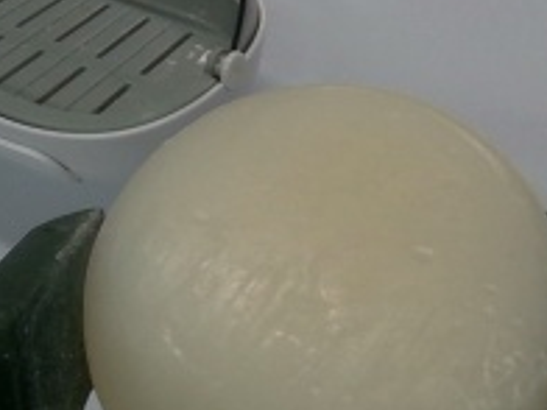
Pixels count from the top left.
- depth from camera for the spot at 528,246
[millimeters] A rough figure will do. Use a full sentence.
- The spot at 528,246 has a depth from the camera of 79 millimetres.
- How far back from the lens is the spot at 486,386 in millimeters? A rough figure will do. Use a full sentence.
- Relative to the camera, the spot at 486,386 sits at a depth of 71 millimetres.
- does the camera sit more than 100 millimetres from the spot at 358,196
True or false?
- False
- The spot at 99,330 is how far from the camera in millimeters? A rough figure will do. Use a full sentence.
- Measured from the camera, the spot at 99,330 is 79 millimetres away.
